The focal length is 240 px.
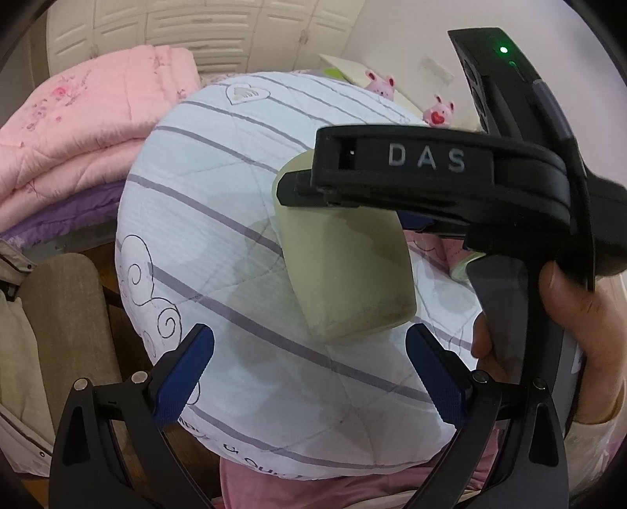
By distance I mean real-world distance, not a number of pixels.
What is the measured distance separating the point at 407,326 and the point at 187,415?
16.9cm

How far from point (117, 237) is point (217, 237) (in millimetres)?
95

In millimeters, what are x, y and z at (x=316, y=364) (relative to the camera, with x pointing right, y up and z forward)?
(5, -66, 140)

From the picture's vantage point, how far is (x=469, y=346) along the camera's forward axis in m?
0.18

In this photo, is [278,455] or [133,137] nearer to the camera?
[278,455]

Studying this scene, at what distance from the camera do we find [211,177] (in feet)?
0.60

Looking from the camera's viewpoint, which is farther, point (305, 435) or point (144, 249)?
point (144, 249)

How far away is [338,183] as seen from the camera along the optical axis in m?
0.07

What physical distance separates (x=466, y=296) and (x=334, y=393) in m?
0.17

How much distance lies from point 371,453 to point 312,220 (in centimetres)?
15.7

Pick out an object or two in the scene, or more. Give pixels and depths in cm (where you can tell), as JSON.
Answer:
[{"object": "cup", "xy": [345, 270], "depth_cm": 11.9}, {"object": "folded pink quilt", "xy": [86, 125]}]

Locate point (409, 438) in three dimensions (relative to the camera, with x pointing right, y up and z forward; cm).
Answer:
(7.4, -13.2, 12.8)

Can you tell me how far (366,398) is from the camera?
0.14 metres

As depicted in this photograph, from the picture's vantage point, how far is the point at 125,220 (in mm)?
152

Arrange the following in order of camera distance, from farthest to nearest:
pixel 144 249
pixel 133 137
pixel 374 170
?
pixel 133 137
pixel 144 249
pixel 374 170

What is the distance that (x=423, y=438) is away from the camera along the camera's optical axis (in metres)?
0.13

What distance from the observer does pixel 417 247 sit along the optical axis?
0.713 feet

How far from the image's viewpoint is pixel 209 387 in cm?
11.6
